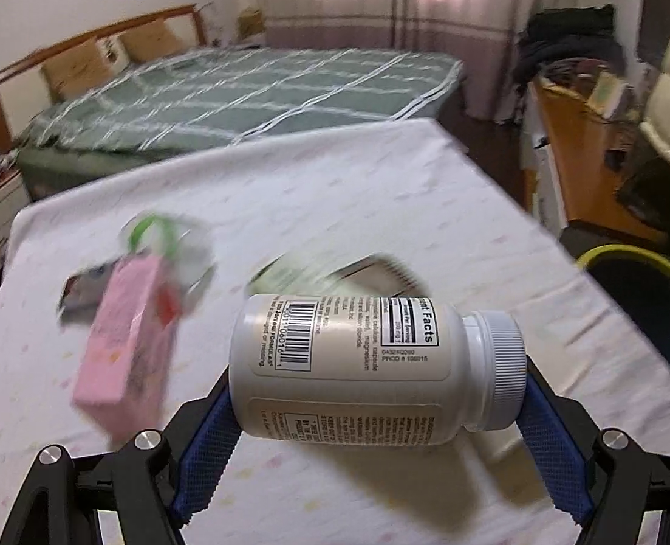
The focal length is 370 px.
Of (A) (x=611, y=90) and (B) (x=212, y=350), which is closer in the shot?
(B) (x=212, y=350)

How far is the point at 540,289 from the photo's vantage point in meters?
0.278

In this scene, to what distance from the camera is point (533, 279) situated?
0.942 ft

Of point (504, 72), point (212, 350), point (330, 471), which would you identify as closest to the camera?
point (330, 471)

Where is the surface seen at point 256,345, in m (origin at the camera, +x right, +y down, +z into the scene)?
(-0.021, 0.019, 0.096)

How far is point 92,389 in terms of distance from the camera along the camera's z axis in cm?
16.9

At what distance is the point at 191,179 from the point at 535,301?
0.392 m

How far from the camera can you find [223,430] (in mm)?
89

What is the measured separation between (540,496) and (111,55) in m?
2.854

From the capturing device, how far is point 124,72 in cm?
187.2

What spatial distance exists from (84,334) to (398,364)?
0.288 metres

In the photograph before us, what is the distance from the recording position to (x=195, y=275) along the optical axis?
0.305 m

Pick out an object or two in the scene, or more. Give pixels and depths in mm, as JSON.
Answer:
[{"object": "white supplement bottle", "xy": [373, 362], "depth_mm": 93}]

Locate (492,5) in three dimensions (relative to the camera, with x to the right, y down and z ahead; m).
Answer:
(1.124, -2.020, 2.102)

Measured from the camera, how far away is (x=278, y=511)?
6.68 inches

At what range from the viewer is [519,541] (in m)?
0.142

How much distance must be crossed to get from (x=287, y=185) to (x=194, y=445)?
0.367m

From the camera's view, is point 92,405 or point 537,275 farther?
point 537,275
